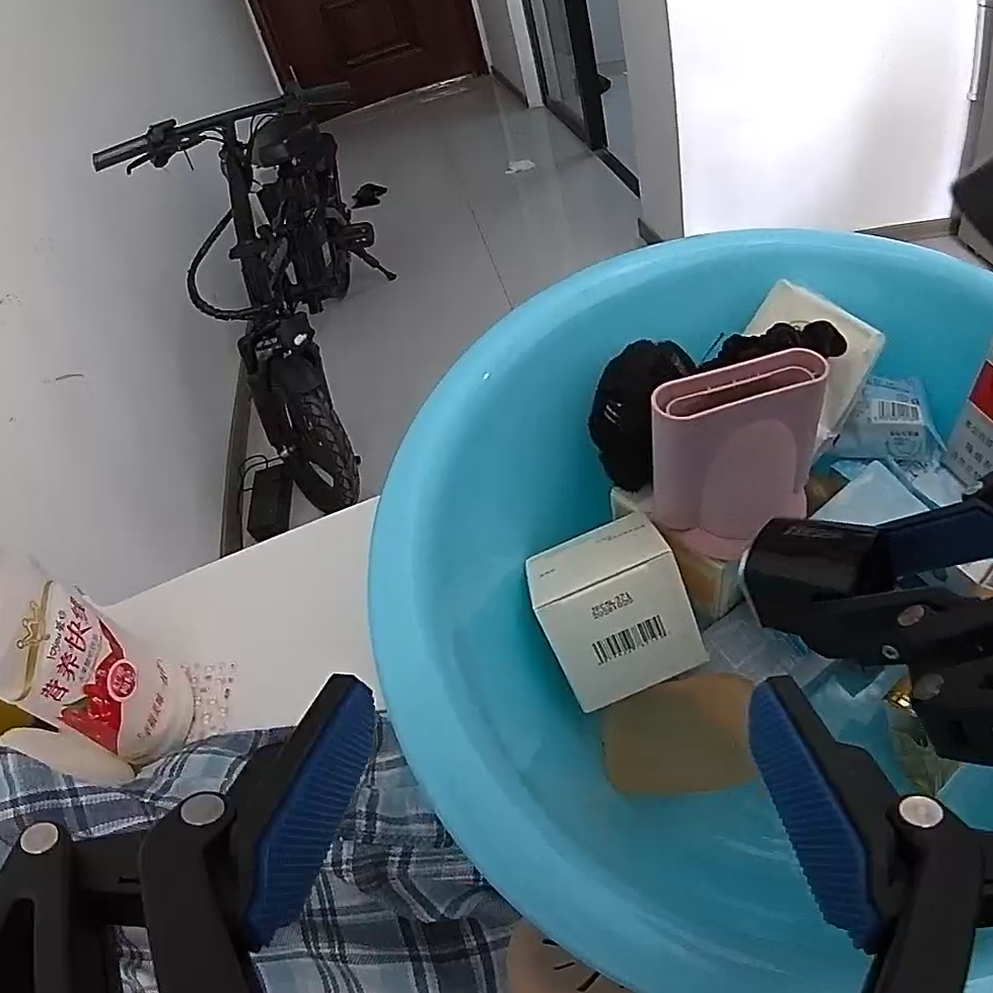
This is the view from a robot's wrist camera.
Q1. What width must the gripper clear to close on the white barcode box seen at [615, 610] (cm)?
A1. 5.3

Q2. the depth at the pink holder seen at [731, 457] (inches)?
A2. 7.8

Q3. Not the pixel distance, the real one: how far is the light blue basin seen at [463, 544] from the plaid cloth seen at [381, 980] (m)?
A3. 0.181

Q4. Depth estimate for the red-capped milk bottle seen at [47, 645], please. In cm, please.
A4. 19.5

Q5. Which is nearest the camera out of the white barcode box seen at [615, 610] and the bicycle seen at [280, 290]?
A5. white barcode box

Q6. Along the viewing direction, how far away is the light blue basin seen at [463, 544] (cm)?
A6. 19.7

